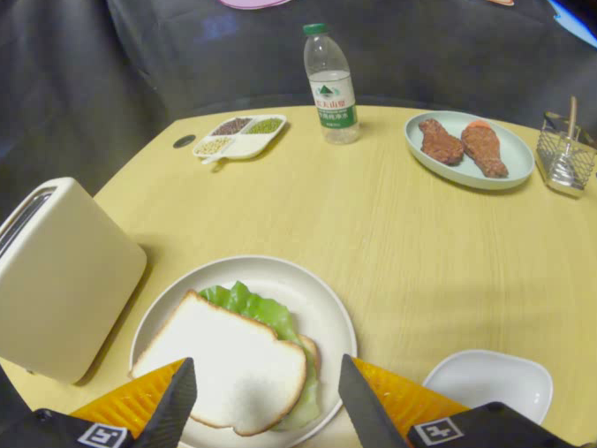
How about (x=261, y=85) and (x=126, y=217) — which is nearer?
(x=126, y=217)

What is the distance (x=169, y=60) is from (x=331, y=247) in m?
0.772

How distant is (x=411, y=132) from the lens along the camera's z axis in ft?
1.373

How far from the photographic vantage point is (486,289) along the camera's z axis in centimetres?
23.8

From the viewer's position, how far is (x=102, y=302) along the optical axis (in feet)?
0.826

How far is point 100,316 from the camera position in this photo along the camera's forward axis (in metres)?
0.246

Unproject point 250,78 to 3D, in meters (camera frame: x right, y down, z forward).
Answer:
(-0.114, -0.443, 0.664)

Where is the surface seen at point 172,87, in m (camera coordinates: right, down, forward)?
(-0.363, -0.487, 0.728)

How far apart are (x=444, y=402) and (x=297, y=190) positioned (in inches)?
13.56

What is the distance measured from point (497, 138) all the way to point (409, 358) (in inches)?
15.75

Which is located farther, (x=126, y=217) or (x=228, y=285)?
(x=126, y=217)

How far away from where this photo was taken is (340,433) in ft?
0.554

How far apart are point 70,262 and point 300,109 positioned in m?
0.552

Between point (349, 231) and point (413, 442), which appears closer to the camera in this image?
point (413, 442)

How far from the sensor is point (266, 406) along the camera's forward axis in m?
0.173

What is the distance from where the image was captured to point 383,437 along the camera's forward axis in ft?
0.229

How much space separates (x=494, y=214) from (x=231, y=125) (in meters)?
0.508

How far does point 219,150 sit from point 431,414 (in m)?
0.506

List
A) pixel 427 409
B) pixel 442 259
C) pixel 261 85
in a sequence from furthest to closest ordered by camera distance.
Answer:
pixel 261 85, pixel 442 259, pixel 427 409

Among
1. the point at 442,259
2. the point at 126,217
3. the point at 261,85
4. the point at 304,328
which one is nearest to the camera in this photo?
the point at 304,328

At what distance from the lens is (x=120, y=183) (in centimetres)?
53.0

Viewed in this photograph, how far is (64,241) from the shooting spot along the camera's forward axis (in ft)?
0.678

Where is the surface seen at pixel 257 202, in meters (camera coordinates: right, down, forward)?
(-0.056, -0.034, 0.393)
